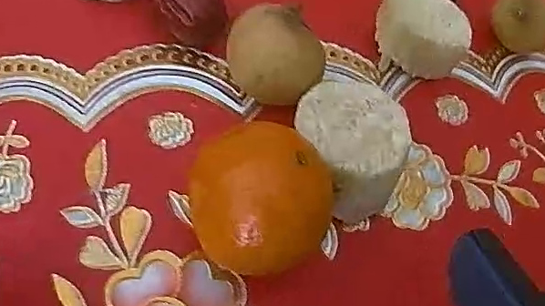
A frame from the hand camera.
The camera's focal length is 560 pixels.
If the photo is revealed on screen with a downward wipe, which of the brown pear-like fruit seen at (276, 55) or the orange seen at (261, 198) shows up first? Return JSON.
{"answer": "the brown pear-like fruit"}

If I put my fingers on the left side of the orange seen at (261, 198), from the camera's view, are they between the orange seen at (261, 198) and the pale cut chunk? Return JSON.
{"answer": "no"}

In a top-to-bottom list of what's in the photo, would the brown pear-like fruit seen at (276, 55) be placed ahead of the orange seen at (261, 198)? Return JSON.
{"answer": "yes"}

Which side edge, right or left, could the pale cut chunk reach with the shorter sideways trip? Return JSON.
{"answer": "right"}

